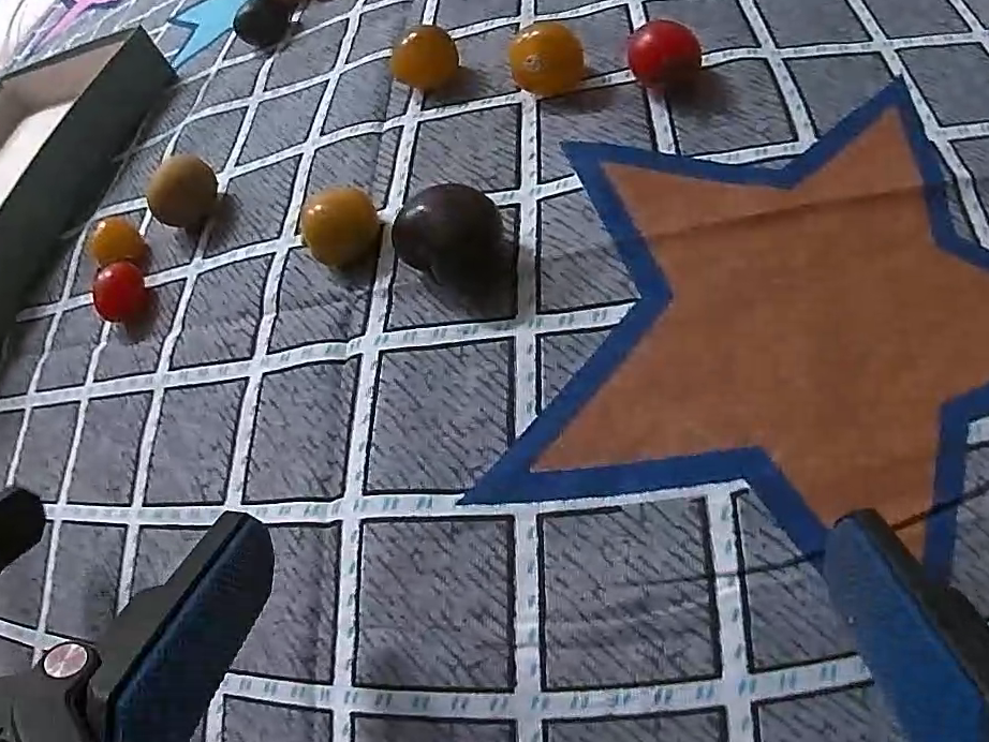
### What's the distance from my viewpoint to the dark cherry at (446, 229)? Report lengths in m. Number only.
0.155

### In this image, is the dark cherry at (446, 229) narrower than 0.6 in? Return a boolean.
false

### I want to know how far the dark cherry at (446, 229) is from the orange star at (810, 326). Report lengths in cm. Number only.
8.7

